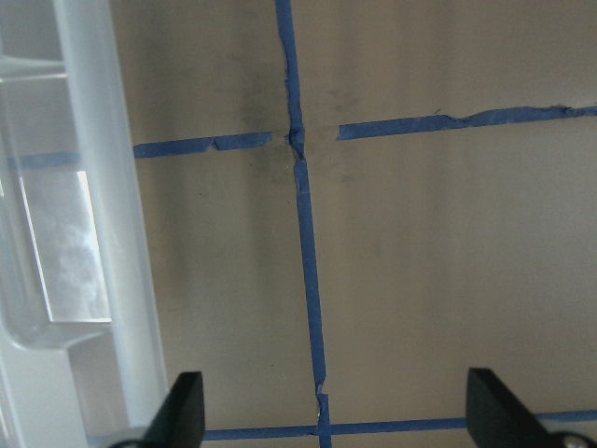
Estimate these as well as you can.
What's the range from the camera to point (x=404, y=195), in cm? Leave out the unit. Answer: 30.4
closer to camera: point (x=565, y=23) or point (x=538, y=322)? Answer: point (x=565, y=23)
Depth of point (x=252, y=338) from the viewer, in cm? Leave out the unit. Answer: 33.8
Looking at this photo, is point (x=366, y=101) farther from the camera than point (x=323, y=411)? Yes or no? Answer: no
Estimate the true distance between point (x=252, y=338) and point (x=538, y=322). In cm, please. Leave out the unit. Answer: 21.8
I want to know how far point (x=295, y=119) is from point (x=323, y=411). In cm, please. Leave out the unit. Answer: 23.3
